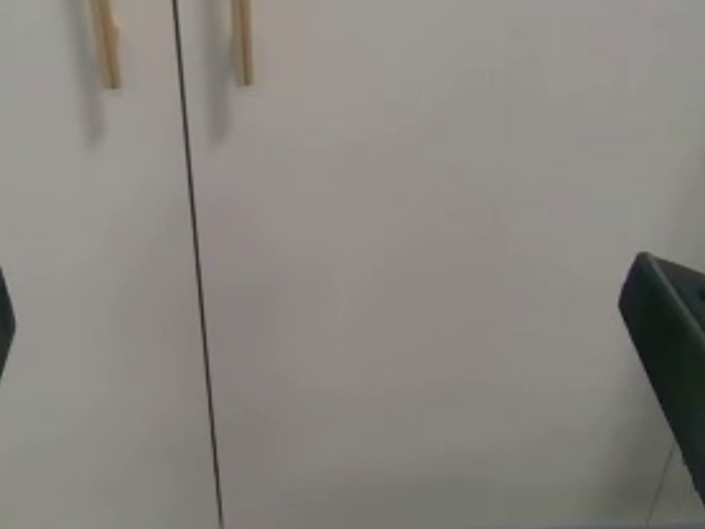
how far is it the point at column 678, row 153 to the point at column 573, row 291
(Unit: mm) 121 millimeters
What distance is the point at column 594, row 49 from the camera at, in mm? 554 millimeters
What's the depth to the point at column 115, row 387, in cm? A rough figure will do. 65 centimeters
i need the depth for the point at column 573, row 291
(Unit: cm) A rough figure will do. 65 centimeters
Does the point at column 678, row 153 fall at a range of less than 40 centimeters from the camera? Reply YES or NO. NO
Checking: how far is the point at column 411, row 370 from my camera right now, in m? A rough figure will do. 0.68 meters
